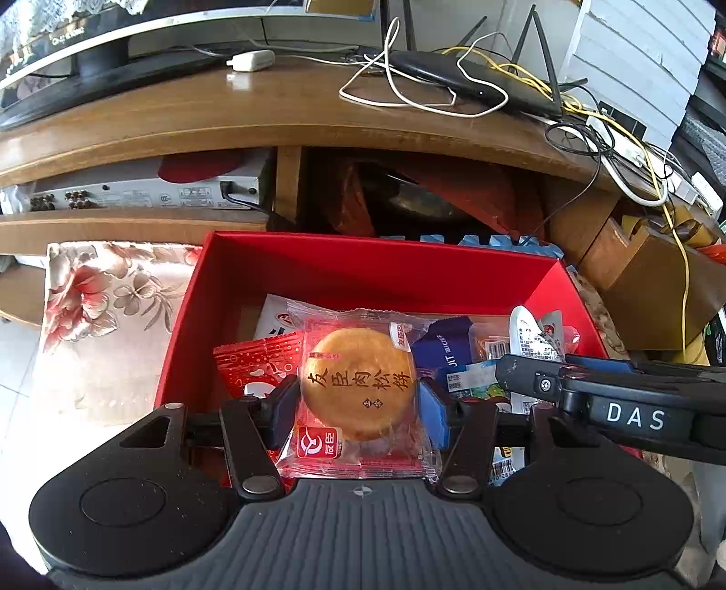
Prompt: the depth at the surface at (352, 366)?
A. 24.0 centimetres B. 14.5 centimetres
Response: B

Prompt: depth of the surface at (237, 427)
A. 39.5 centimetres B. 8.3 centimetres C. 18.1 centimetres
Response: B

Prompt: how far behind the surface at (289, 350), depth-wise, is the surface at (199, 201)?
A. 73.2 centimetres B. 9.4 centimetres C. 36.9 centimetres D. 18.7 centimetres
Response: B

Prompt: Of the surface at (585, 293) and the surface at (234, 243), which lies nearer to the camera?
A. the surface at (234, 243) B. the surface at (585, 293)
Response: A

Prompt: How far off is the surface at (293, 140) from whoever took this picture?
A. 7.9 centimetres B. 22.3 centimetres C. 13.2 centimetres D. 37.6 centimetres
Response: B

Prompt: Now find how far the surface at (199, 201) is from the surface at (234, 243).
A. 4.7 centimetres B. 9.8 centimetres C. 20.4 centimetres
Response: B

